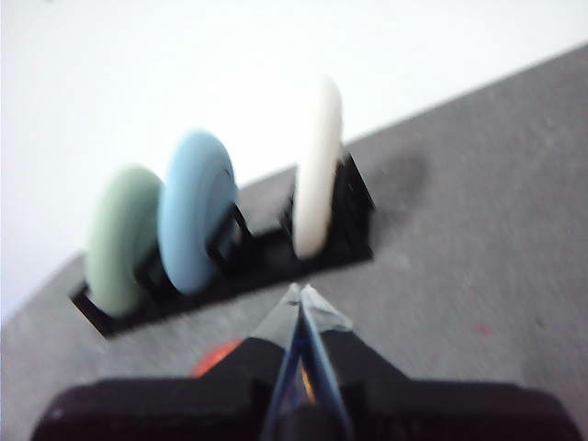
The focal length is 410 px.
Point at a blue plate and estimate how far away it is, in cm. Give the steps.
Position in the image: (198, 190)
Edge pixels: (173, 284), (215, 137)
Apparent size = √((215 - 173)² + (284 - 137)²) = 153 px
True size ≈ 17.6 cm
Distance from the camera = focal length × true size / apparent size = 410 × 17.6 / 153 = 47.2 cm
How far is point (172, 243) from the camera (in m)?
0.432
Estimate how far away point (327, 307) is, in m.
0.121
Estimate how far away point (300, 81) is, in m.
0.750
